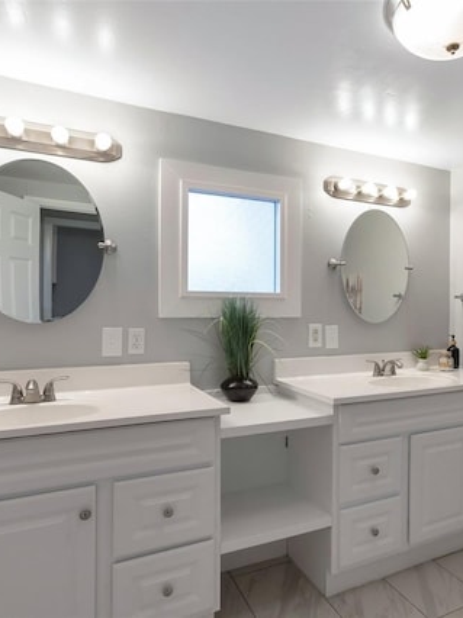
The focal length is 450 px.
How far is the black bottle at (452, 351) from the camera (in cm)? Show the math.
Endpoints: (448, 336), (458, 368)
True size: about 20.1 cm
Size in the image = sqrt((458 - 448)^2 + (368 - 336)^2) = 34 px
Depth = focal length * true size / size in the image = 450 * 20.1 / 34 = 266.0 cm
